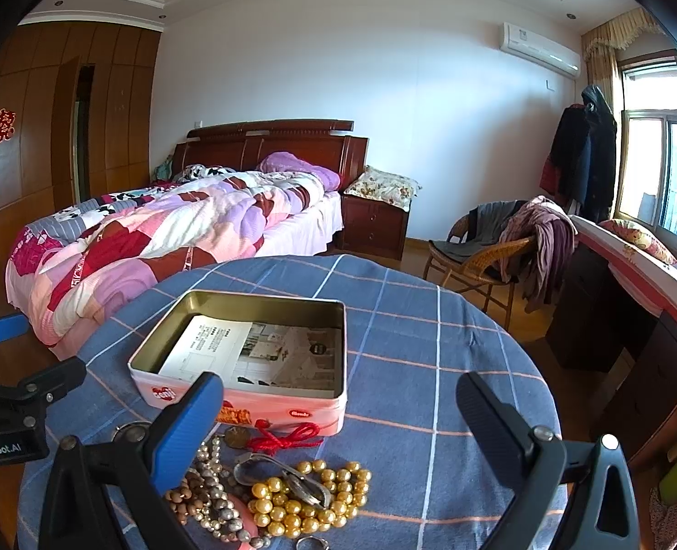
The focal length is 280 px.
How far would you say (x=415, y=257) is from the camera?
7.463 feet

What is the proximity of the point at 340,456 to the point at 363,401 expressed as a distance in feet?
0.209

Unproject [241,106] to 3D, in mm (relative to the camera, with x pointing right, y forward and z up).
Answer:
(-956, 2309, 1699)

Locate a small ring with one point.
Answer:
(312, 548)

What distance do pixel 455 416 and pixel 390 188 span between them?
6.456 feet

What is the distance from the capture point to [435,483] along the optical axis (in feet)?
0.531

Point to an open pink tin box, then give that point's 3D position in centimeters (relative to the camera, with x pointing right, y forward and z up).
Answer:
[277, 405], at (-4.5, 18.9, -9.7)

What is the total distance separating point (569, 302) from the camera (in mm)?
1111

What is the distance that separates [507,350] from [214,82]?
3.277 metres

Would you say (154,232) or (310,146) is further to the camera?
(310,146)

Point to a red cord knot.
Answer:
(288,441)

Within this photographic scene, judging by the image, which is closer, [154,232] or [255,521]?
[255,521]

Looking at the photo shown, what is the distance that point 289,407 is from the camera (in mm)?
189

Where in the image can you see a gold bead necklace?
(310, 525)

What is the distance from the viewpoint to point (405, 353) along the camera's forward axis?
0.309 m

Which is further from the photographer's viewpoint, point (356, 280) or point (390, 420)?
point (356, 280)

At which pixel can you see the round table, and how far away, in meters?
(437, 348), 0.316 meters

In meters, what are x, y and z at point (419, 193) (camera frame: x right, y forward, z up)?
(0.693, 2.278, 0.707)

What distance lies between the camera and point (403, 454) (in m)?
0.190

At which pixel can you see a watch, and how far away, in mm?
[296,479], 145 mm

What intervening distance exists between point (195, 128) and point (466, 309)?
10.572 feet

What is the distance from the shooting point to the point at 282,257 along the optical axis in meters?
0.502

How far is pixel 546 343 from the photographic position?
130.9cm
